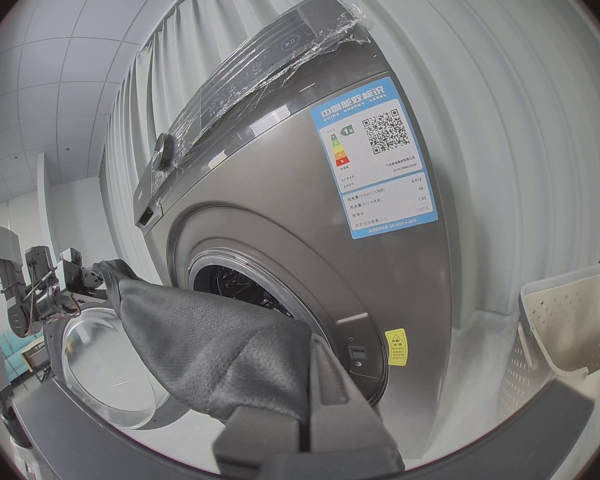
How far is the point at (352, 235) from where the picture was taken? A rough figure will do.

145 mm

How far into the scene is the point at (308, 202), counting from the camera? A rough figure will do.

154 mm

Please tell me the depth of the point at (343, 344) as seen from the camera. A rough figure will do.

195 mm

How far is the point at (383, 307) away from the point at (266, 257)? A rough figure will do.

136 mm

